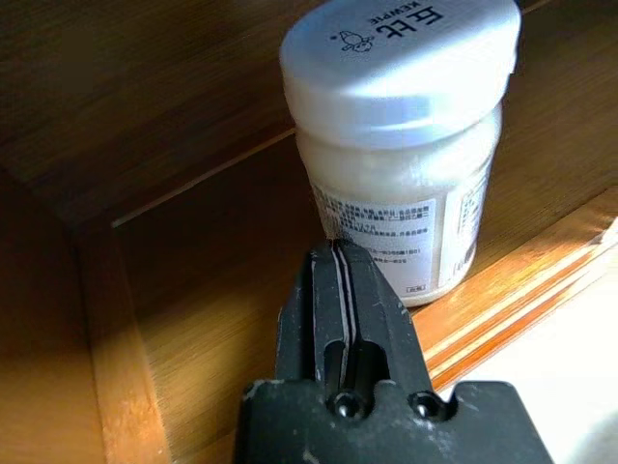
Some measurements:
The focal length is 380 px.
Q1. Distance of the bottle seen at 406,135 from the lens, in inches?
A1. 3.2in

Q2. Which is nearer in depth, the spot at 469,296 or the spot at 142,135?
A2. the spot at 469,296

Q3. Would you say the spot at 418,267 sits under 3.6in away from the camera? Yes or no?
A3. no

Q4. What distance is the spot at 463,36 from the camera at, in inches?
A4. 3.2in

